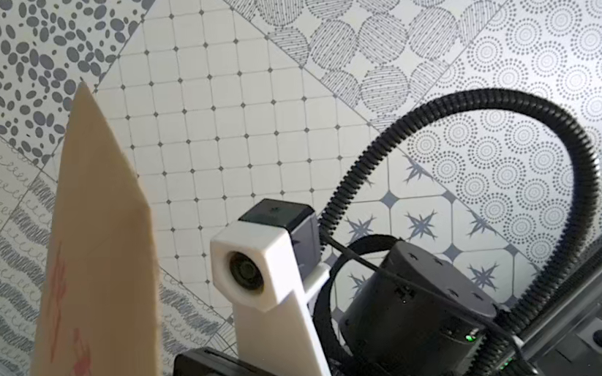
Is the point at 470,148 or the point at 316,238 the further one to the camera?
the point at 470,148

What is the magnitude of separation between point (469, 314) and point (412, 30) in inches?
19.01

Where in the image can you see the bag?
(101, 289)

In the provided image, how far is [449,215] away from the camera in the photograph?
0.778 metres

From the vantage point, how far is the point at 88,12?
61.6 centimetres

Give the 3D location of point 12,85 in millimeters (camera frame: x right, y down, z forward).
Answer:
(-408, -139, 620)

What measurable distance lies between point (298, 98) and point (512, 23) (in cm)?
26.9

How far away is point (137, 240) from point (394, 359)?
0.746 ft

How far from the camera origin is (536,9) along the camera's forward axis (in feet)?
2.364

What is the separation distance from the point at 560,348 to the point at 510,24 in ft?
1.405

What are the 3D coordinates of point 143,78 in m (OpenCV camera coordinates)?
(-0.218, -0.142, 0.649)

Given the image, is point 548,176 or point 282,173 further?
point 548,176

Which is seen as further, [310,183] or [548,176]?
[548,176]

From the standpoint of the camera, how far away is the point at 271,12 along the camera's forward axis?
2.160ft

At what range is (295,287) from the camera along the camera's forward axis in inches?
9.14

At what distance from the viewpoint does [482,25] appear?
713 mm

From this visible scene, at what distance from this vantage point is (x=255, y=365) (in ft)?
0.876

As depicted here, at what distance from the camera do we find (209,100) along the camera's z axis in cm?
67.1
